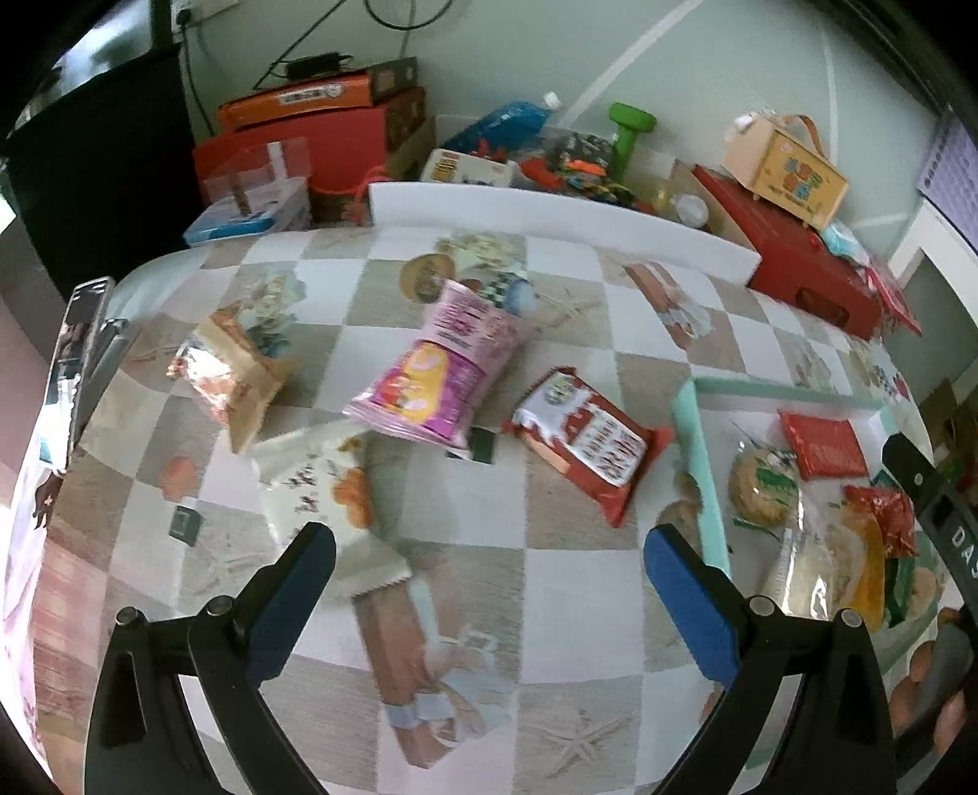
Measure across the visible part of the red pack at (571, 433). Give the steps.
Real span ≈ 7.1 cm
Edges: (520, 402), (640, 476)
Span in the image = √((640 − 520)² + (476 − 402)²) = 141 px
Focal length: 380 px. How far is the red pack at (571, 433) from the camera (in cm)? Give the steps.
Distance from the camera = focal length × real span / span in the image = 380 × 7.1 / 141 = 19.1 cm
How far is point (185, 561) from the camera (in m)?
0.144
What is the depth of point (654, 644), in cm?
14.8
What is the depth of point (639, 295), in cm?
26.8
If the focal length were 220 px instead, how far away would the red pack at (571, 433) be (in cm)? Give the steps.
Distance from the camera = focal length × real span / span in the image = 220 × 7.1 / 141 = 11.1 cm
